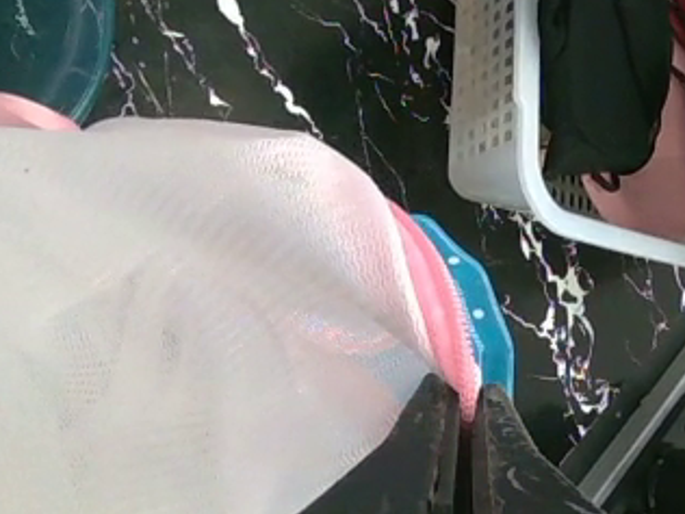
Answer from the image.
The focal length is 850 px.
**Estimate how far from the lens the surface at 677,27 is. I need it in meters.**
0.526 m

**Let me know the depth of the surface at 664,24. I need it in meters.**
0.513 m

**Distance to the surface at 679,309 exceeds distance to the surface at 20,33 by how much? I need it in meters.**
0.272 m

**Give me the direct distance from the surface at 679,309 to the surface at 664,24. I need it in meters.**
0.254 m

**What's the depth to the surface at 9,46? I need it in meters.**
0.389 m

